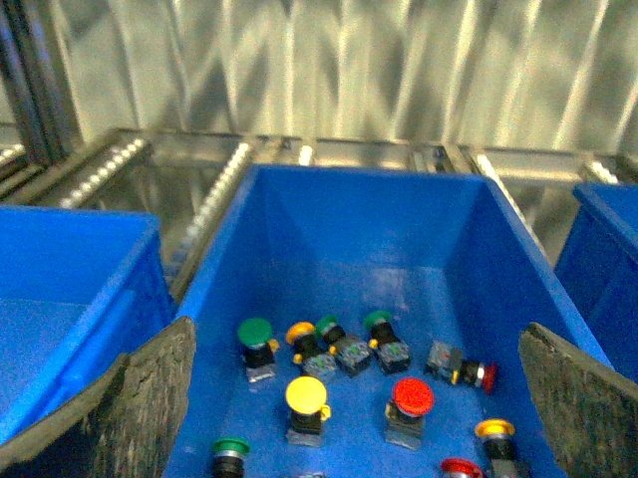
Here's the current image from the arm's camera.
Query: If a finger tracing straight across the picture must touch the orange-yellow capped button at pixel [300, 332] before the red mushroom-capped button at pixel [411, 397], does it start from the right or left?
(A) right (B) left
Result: (B)
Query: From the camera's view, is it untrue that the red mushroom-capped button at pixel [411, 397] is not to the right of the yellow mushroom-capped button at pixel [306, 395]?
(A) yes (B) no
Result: (A)
